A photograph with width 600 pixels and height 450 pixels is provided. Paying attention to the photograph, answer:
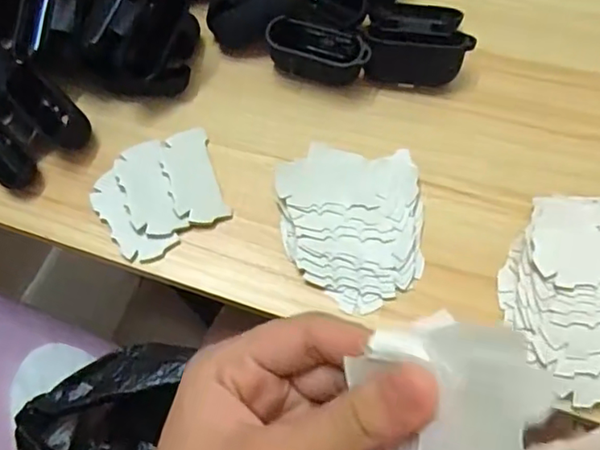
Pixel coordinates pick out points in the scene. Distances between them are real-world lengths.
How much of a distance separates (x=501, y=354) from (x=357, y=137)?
265 millimetres

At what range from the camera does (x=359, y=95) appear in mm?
409

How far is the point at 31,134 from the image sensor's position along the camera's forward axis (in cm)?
37.6

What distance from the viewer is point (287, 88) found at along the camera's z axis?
41.2cm

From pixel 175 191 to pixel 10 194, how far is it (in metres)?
0.11

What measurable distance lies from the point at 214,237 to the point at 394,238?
0.11 meters

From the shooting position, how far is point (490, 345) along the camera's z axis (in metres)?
0.15

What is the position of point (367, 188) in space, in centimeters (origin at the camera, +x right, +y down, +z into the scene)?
(4.0, -2.2, 35.7)

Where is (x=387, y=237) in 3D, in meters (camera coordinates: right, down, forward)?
(0.051, 0.007, 0.349)

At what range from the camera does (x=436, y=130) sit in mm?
401

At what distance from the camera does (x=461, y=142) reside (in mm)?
397

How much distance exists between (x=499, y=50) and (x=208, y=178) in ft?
0.74

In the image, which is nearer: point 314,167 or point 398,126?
point 314,167

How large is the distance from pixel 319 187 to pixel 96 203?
0.464 feet

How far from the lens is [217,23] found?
1.377ft

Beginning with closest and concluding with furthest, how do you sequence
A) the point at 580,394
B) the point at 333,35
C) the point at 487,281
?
1. the point at 580,394
2. the point at 487,281
3. the point at 333,35

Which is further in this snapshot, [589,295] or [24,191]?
[24,191]

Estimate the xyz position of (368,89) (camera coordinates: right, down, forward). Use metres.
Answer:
(0.047, -0.094, 0.411)

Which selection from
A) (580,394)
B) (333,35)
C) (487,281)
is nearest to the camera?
(580,394)

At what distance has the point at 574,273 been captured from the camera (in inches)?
12.77

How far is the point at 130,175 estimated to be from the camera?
36.8 centimetres

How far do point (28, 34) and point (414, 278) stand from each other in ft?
0.97
